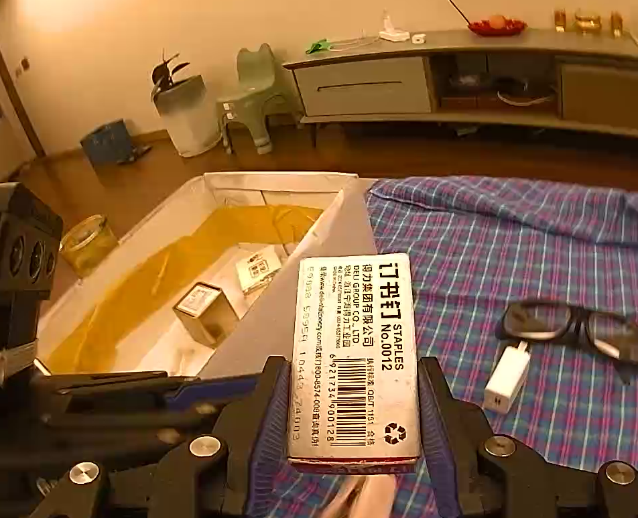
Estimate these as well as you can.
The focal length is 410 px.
[request] dist the green chair near (254, 96) to point (6, 163)?
[reply] The Euclidean distance from the green chair near (254, 96) to point (6, 163) measures 404.1 cm.
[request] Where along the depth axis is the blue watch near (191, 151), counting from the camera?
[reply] I can't spot any blue watch.
[request] Any white charger plug in view? Write 1 for yes and 0 for no.
[reply] 1
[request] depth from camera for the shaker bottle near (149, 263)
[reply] There isn't a shaker bottle in this view.
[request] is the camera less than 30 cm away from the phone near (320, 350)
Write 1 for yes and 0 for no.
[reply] I don't see any phone in this image.
[request] How far into the scene is the white container near (278, 183), counting from the camera?
[reply] From the lens, the white container near (278, 183) is about 43.5 cm away.
